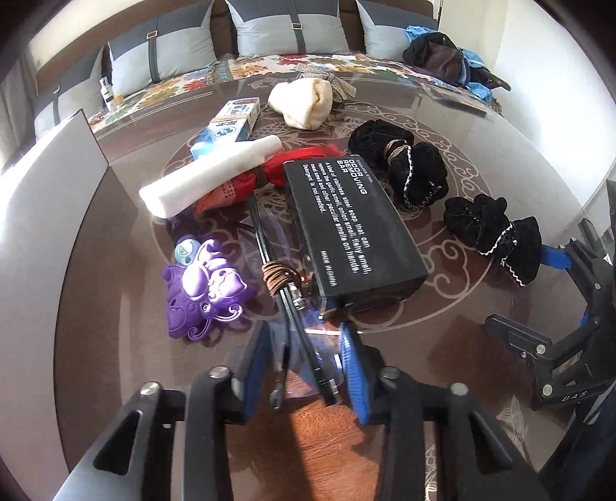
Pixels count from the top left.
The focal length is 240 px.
Operator: Check whether the distance from the camera to point 191,140 exceeds 40 cm.
Robot: no
Operator: How far are point 218,71 and point 296,85 from each other in centimeters?
Robot: 78.8
Operator: How far away does point 252,306 sit from the point where this was shot in centimeters?
Robot: 13.8
Operator: Depth estimate for point 178,232, please. Measure in centimeters.
Robot: 16.5
Operator: Let me check the distance from point 214,220 to point 252,306. Measure in centimeters.
Robot: 7.7
Operator: How far away does point 296,85 sit from the point where this was shot in centimeters?
Robot: 19.5
Operator: Work out how far point 218,71 is from the camera's viewpoint. Measure in centimeters.
Robot: 64.2
